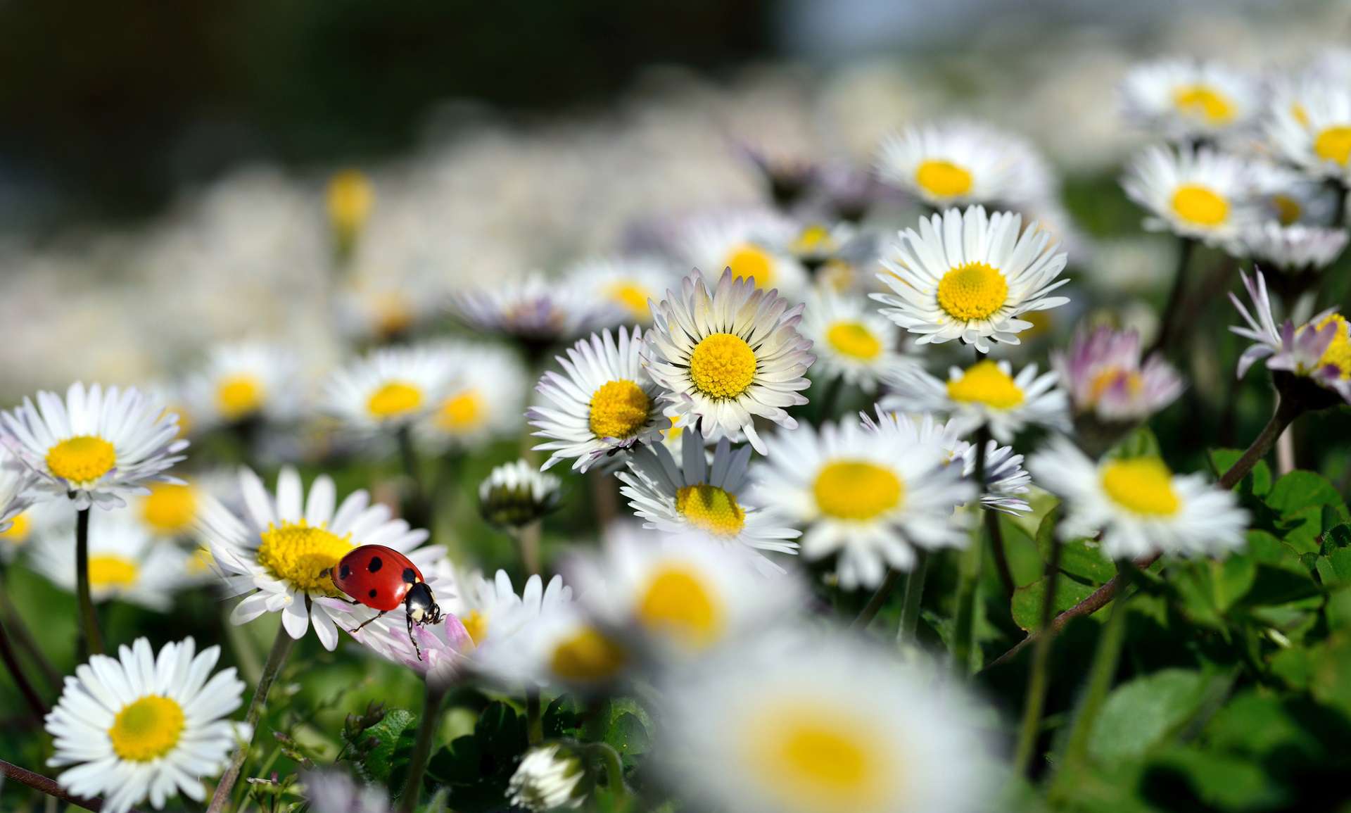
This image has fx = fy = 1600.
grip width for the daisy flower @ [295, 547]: 20 mm
